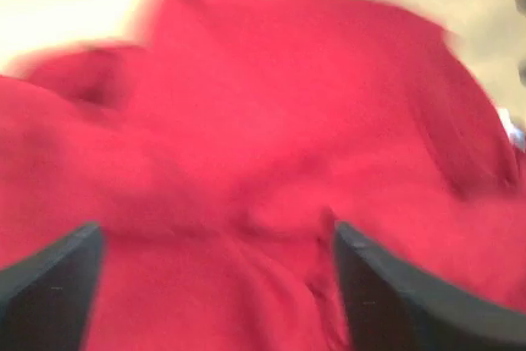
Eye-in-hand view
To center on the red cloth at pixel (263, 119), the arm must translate right.
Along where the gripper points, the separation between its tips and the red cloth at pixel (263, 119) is 14.3 cm.
